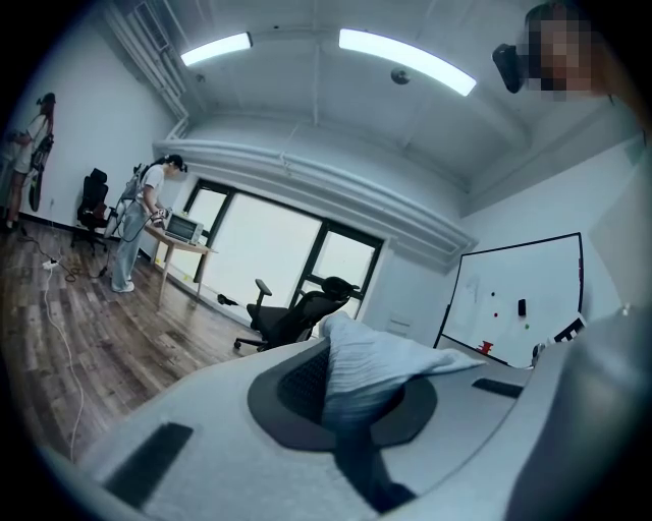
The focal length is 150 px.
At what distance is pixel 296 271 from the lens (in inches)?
84.38

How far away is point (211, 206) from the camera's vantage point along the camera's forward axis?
2.192m

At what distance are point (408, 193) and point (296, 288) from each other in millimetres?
2021

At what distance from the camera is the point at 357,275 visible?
7.207 feet

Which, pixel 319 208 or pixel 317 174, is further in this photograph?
pixel 319 208

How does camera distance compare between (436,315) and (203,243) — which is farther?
(203,243)

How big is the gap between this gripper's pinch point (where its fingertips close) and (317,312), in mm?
1052

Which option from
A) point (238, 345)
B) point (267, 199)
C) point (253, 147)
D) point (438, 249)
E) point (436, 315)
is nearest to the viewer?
point (238, 345)

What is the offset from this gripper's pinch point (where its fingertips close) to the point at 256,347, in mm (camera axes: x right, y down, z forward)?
(-783, 857, 1283)

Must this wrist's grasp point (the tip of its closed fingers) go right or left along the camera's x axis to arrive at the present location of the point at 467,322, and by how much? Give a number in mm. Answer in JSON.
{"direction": "right", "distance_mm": 1211}

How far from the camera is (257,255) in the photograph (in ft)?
7.033

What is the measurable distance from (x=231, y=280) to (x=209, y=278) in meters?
0.437

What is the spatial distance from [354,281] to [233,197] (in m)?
2.375

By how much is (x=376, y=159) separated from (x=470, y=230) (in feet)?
5.442

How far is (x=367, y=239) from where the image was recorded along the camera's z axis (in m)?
2.205

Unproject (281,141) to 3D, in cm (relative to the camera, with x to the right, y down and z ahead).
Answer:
(-71.4, -174.5, 187.4)

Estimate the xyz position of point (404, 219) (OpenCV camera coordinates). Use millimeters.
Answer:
(934, -520, 1790)

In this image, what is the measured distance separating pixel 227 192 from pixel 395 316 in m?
3.196

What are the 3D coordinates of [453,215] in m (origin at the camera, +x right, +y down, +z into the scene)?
(1.853, -0.684, 1.904)

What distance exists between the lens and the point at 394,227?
1.977 meters

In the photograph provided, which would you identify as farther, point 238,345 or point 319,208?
point 319,208

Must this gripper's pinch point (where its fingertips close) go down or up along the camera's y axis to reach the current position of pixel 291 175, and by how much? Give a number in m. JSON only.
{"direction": "up", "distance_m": 1.125}

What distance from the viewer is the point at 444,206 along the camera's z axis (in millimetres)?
1908

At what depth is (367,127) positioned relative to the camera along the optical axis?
190.8cm

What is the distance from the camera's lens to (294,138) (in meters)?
1.892

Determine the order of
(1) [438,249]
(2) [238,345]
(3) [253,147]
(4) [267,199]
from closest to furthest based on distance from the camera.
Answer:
(2) [238,345] < (3) [253,147] < (1) [438,249] < (4) [267,199]

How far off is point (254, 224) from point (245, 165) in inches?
34.71
